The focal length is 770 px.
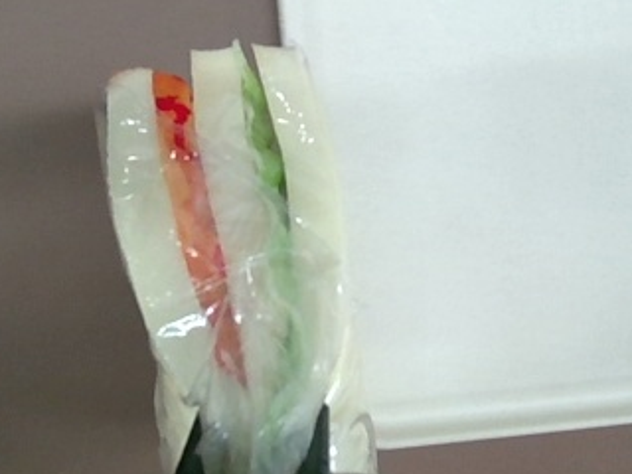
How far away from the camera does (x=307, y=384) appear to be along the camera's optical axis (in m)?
0.143

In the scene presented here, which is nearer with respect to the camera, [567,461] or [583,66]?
[583,66]

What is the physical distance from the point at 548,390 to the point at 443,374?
53mm

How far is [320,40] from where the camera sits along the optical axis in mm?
330

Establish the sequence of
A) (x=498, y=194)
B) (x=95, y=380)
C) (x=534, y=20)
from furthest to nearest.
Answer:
(x=95, y=380) > (x=498, y=194) > (x=534, y=20)

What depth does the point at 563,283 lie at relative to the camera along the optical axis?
361 mm

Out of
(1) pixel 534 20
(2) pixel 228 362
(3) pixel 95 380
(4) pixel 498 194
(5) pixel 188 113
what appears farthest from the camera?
(3) pixel 95 380

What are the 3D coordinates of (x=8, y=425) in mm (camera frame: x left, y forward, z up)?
(146, 385, -90)

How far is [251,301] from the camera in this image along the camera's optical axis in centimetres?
14.8

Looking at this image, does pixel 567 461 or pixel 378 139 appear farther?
pixel 567 461

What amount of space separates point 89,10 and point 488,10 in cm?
17.3

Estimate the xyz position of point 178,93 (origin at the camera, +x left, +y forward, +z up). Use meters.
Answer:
(0.031, 0.175, 0.033)

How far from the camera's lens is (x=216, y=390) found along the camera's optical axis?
0.468 feet

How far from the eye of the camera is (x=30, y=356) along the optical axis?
0.375 metres

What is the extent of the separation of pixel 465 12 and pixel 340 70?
60 millimetres

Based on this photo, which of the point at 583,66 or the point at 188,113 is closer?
the point at 188,113

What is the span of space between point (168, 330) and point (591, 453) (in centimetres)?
30.7

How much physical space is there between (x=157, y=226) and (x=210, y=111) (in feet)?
0.099

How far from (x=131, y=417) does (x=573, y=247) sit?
227 millimetres

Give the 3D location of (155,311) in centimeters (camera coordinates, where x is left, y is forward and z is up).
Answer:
(3.0, 15.0, -1.4)

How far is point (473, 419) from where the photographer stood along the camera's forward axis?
1.246ft

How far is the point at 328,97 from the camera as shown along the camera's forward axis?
0.337 metres

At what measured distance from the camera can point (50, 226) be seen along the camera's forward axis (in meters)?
0.357
